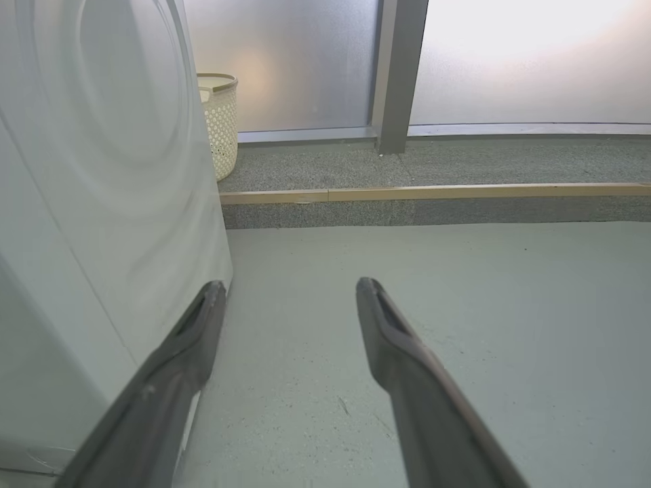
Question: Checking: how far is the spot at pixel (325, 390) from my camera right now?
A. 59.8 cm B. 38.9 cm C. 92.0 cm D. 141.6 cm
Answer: A. 59.8 cm

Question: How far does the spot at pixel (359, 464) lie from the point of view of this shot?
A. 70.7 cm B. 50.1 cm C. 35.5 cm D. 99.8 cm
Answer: B. 50.1 cm

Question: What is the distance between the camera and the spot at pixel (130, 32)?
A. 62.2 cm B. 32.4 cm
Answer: B. 32.4 cm

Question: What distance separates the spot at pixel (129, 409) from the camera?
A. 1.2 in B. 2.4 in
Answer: B. 2.4 in

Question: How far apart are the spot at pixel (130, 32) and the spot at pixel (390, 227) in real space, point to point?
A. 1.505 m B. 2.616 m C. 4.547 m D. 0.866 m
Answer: D. 0.866 m

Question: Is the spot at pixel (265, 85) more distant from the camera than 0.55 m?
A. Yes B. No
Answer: A. Yes

